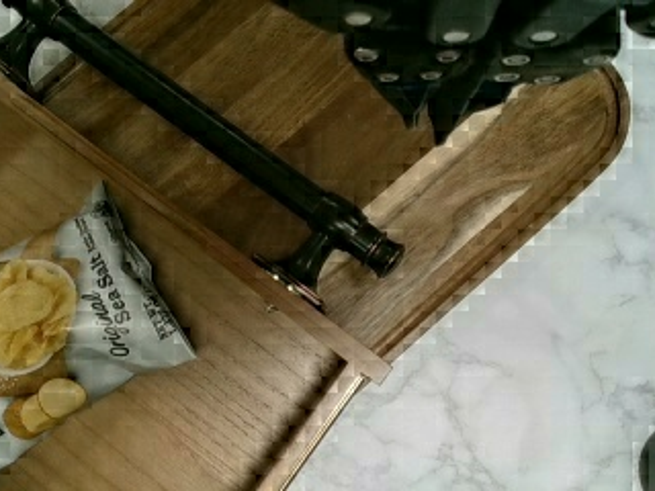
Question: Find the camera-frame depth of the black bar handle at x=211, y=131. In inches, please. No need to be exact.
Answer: 15

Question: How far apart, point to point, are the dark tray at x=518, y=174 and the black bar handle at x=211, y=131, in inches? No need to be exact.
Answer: 8

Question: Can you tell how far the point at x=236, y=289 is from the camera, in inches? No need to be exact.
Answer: 16

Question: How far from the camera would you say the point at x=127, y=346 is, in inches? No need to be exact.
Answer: 15

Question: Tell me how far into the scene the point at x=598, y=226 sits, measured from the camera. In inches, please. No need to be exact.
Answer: 18

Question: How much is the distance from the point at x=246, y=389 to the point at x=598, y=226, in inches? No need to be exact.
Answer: 11

